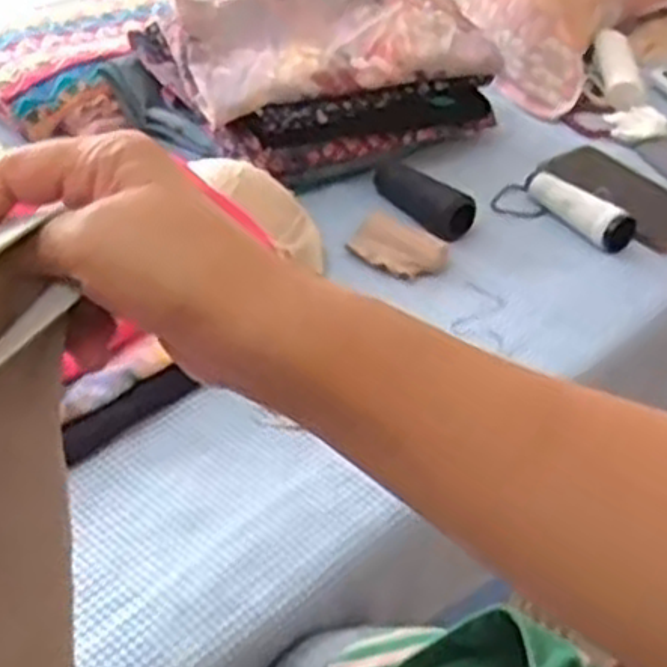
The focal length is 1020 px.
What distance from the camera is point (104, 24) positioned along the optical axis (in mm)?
1069

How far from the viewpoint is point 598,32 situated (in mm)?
1182

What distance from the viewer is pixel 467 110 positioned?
3.284ft

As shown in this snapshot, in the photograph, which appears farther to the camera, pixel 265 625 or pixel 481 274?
pixel 481 274

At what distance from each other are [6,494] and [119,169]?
115 mm

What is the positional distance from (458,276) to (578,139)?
11.81 inches

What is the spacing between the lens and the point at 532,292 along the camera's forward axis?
84.5cm

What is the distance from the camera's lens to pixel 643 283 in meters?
0.887

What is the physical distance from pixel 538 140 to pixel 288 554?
23.70 inches

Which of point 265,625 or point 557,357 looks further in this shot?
point 557,357

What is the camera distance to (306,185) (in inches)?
37.68

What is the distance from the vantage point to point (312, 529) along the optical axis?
0.618 meters

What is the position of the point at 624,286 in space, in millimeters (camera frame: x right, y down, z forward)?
(253, -41, 880)

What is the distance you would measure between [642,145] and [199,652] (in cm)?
71.1

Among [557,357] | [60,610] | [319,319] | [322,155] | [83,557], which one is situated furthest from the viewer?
[322,155]

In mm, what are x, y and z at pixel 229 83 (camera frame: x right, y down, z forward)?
(-92, -221, 881)

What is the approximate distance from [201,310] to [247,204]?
467mm

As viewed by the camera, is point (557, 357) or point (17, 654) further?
point (557, 357)

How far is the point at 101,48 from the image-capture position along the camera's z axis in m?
0.976

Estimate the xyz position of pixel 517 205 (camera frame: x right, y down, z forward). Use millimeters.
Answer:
(173, -121, 945)

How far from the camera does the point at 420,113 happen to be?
3.155ft

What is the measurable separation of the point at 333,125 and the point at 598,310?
28.9 centimetres

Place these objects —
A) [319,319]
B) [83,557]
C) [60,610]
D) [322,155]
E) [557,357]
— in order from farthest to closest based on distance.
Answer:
[322,155] → [557,357] → [83,557] → [60,610] → [319,319]
